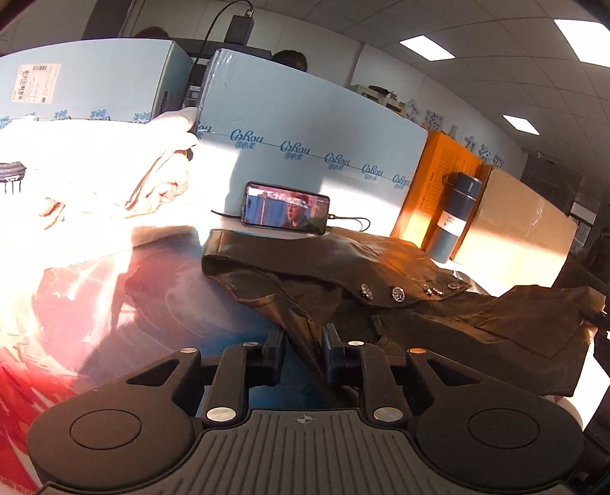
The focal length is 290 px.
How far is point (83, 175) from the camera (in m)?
0.18
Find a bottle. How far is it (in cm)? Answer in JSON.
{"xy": [454, 216], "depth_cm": 59.6}
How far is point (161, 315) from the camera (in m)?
0.22
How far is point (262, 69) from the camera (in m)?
0.37
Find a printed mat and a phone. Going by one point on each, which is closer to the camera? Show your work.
Printed mat: at (114, 289), depth ≈ 22.0 cm
Phone: at (286, 208), depth ≈ 49.2 cm
Comparison: 22.0 < 49.2
Closer: printed mat
